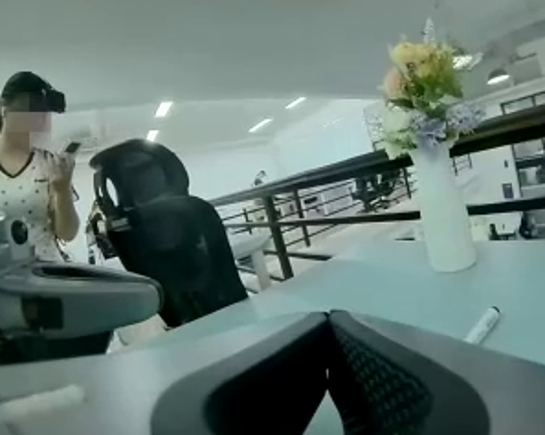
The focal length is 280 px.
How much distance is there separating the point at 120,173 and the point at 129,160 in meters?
0.037

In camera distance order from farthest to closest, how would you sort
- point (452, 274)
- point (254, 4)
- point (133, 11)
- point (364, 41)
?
point (364, 41)
point (254, 4)
point (133, 11)
point (452, 274)

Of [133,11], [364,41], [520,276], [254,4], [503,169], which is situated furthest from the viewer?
[503,169]

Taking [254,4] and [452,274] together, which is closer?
[452,274]

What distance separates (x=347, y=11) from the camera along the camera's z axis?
330.2 centimetres

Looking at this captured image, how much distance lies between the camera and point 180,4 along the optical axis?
100.54 inches

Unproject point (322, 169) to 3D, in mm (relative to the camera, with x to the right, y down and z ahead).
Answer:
(202, -197, 1124)

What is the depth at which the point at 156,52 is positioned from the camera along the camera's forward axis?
2705mm

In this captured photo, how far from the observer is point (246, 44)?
3062 millimetres

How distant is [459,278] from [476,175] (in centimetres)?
687.5

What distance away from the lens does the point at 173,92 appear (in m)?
2.982

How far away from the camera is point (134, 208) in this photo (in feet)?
2.098

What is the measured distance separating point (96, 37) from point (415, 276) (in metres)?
3.431

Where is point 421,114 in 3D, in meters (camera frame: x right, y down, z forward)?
(0.243, -0.169, 0.393)

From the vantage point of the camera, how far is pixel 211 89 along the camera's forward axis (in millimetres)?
3145

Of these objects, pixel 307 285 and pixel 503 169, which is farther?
pixel 503 169

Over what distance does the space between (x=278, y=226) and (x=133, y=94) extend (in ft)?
7.902

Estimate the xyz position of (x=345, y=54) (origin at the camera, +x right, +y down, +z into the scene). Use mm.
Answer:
(1041, -2477, 3648)

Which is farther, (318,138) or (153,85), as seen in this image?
(318,138)

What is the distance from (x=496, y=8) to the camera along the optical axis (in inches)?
116.27

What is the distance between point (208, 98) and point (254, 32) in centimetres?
100.5

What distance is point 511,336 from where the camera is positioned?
238mm

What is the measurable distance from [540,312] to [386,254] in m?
0.426
